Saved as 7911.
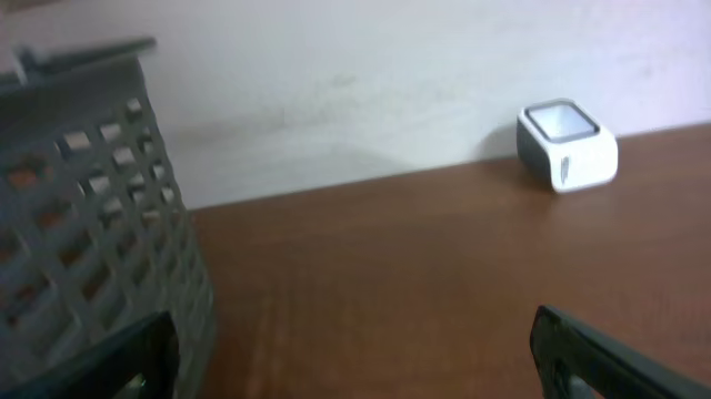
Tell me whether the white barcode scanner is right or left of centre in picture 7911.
Right
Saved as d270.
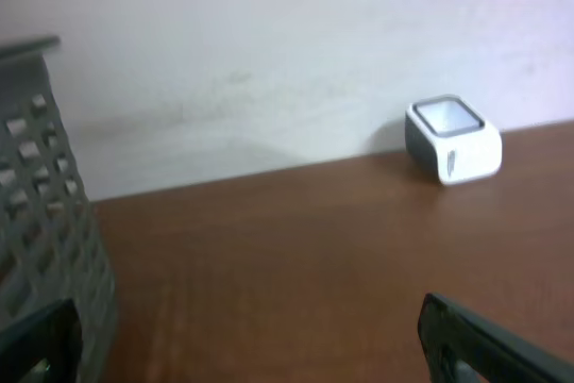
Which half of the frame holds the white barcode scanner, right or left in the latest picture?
Right
